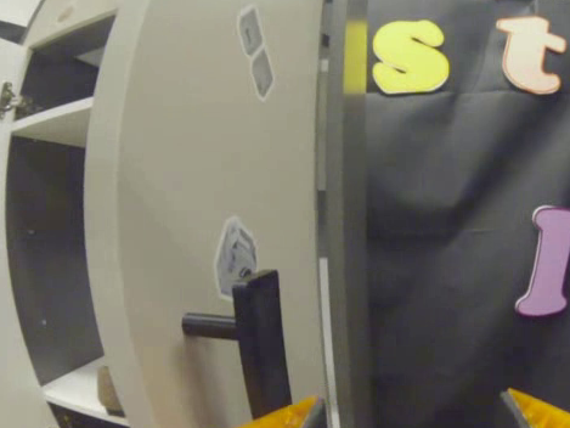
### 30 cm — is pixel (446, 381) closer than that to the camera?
No.

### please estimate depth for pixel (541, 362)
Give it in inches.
28.4 in.

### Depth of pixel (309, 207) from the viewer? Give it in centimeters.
33.0 cm.

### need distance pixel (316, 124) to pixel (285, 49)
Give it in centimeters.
9.1 cm.

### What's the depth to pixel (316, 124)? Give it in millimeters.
344 mm.

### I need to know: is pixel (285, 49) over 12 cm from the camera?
Yes.

